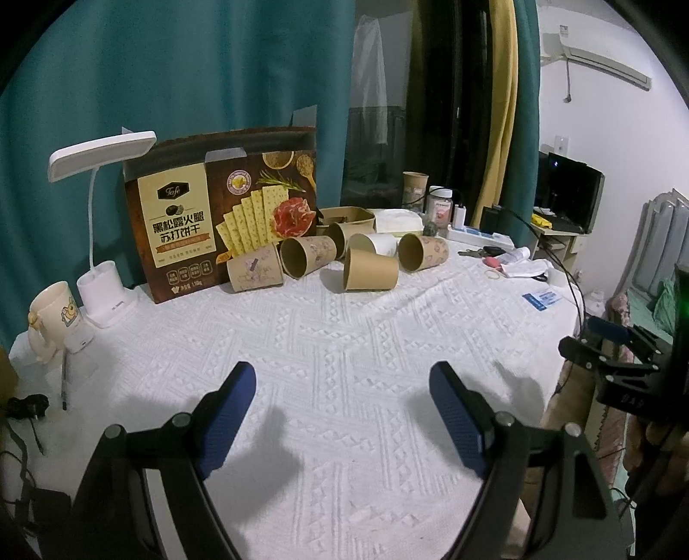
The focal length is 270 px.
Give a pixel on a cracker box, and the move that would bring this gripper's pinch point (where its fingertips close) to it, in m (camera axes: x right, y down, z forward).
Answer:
(224,215), offset (-0.193, -0.164, 0.262)

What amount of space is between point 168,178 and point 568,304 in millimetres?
790

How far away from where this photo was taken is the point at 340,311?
39.5 cm

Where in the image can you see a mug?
[54,316]

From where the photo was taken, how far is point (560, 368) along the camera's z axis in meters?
0.286

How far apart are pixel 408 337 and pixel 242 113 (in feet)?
1.768

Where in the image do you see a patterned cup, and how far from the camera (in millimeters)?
(423, 252), 464 millimeters

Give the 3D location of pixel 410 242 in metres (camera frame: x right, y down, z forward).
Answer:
(0.134, -0.099, 0.497)

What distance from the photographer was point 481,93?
2.674ft

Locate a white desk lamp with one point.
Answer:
(103, 293)

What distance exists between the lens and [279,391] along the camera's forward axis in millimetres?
271

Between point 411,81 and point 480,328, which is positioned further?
point 411,81

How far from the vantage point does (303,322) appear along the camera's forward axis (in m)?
0.373

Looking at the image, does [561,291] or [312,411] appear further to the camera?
[561,291]

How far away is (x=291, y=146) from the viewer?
0.403 meters

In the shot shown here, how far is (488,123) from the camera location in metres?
0.839

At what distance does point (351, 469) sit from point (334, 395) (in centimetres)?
8.7

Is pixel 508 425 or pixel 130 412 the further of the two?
pixel 130 412

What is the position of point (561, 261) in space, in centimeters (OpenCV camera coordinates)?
(140.8, -20.3, 125.0)

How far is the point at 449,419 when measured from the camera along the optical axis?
8.9 centimetres

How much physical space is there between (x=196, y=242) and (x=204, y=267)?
0.049 metres

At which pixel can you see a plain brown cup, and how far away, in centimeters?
(370, 269), 41.0 centimeters
